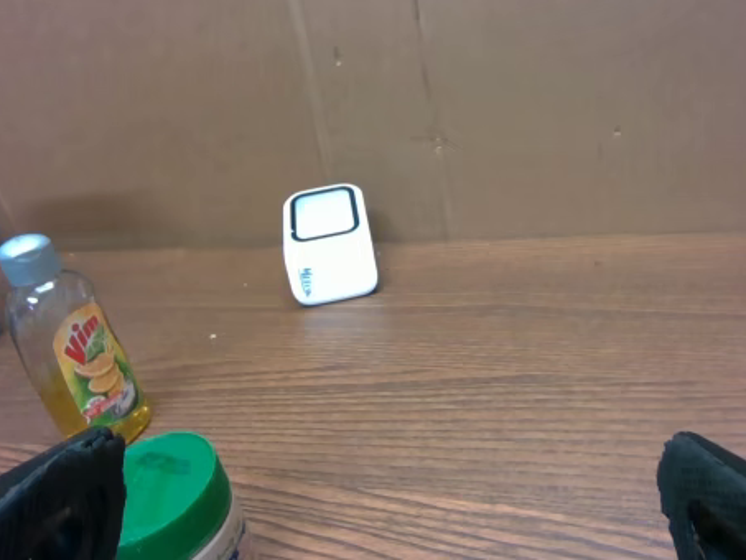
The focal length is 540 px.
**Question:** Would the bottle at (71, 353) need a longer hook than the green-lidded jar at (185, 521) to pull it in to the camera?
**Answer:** yes

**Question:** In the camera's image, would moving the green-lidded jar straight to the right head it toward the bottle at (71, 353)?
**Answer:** no

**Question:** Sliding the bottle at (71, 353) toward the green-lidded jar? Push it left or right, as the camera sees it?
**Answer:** right

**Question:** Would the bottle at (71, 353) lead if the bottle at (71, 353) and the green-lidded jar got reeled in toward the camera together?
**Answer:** no

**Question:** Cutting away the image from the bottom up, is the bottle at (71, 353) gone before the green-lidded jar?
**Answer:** no

